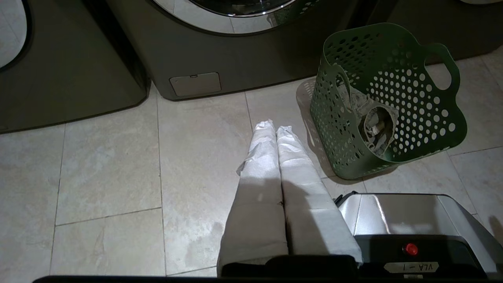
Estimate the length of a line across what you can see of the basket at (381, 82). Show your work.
Actual span ≈ 43.6 cm
Edge pixels: (363, 26), (407, 162)
Span in pixels = sqrt((407 - 363)^2 + (162 - 26)^2) = 143 px
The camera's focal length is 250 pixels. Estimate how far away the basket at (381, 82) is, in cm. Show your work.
Distance from the camera = focal length * actual span / span in pixels = 250 * 43.6 / 143 = 76.2 cm
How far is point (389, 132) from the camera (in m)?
0.788
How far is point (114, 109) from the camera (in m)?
0.945
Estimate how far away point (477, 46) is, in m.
0.955
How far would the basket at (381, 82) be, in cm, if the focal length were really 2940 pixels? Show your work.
Distance from the camera = focal length * actual span / span in pixels = 2940 * 43.6 / 143 = 896.4 cm
